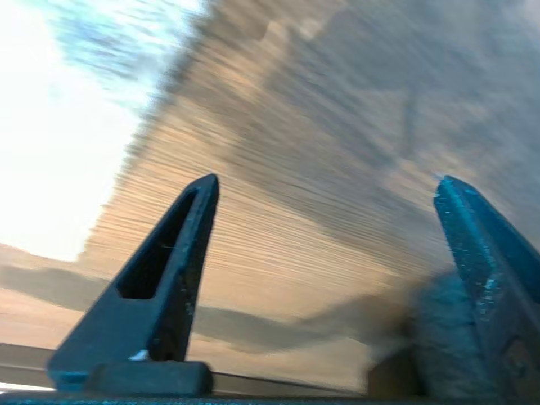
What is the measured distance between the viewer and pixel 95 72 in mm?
173

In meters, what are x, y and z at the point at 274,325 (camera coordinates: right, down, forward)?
(0.007, 0.177, 0.521)

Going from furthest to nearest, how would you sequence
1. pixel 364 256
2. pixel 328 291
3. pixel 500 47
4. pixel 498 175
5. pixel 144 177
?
pixel 328 291 > pixel 364 256 > pixel 144 177 > pixel 498 175 > pixel 500 47

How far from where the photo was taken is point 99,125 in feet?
0.662

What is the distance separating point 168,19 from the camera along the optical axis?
0.149 metres

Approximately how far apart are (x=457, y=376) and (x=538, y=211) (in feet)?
0.458

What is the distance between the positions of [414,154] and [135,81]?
157mm

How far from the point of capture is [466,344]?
0.876ft

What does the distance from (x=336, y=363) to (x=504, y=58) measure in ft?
2.195

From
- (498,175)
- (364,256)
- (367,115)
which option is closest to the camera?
(367,115)

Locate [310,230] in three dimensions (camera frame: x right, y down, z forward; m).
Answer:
(0.034, 0.024, 0.297)

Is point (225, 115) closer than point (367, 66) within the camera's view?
No

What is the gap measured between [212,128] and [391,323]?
15.53 inches

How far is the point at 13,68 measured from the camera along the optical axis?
17.9cm

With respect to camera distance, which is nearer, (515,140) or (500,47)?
(500,47)

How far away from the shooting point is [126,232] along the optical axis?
320 millimetres

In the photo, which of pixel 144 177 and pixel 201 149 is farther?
pixel 144 177

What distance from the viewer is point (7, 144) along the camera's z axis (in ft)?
0.744

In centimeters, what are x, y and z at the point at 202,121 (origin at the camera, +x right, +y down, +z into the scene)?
(-3.7, -4.5, 20.7)

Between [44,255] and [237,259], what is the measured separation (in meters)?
0.185

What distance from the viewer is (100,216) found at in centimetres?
29.9

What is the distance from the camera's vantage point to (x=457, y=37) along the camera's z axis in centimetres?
15.1

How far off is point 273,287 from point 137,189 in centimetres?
19.8
